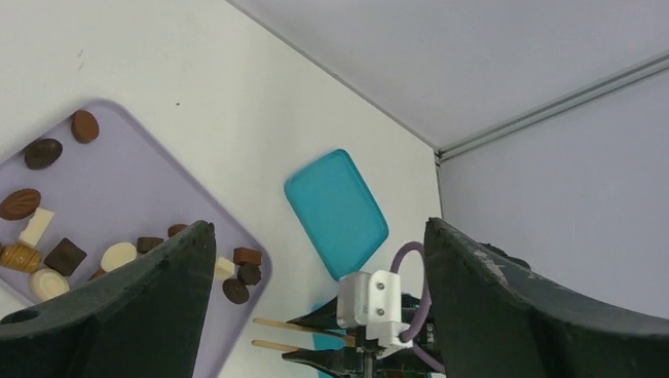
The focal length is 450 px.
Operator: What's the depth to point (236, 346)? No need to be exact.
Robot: 53 cm.
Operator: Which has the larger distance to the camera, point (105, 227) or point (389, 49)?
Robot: Farther: point (389, 49)
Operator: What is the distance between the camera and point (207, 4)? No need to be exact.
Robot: Roughly 68 cm from the viewpoint.
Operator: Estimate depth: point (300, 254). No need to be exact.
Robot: Somewhere near 65 cm.
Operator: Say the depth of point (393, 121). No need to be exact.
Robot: The camera is 99 cm from point (393, 121).
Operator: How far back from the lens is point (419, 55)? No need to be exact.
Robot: Roughly 87 cm from the viewpoint.
